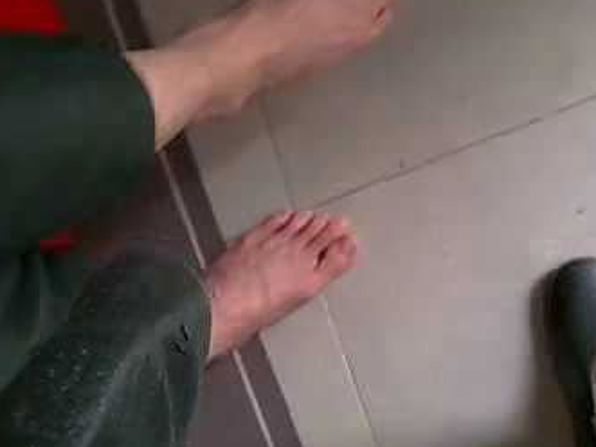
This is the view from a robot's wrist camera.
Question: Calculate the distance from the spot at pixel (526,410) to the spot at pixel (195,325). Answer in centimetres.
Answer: roughly 57.6 cm

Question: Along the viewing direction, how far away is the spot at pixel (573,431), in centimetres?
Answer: Somewhere near 60.0 cm.

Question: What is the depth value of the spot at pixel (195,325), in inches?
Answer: About 3.7 in.

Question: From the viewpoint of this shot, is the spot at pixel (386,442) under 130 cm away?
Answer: yep

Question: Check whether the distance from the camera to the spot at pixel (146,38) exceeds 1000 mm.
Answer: nope

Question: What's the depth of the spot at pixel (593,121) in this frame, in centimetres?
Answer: Roughly 60.2 cm.

